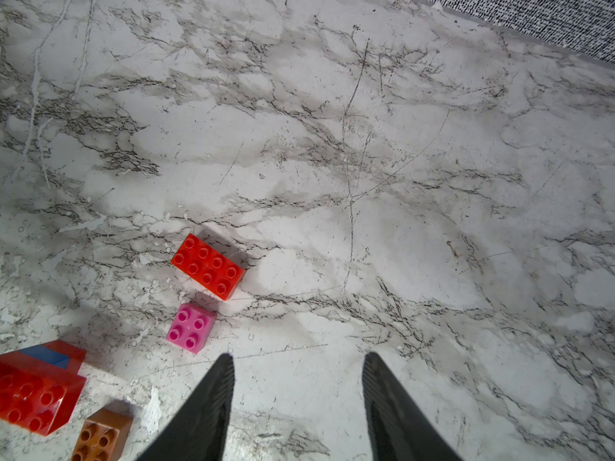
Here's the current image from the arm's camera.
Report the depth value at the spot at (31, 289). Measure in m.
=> 0.249 meters
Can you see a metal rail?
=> no
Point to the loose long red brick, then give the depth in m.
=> (208, 266), 0.246 meters
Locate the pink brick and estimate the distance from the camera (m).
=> (191, 327), 0.234 meters
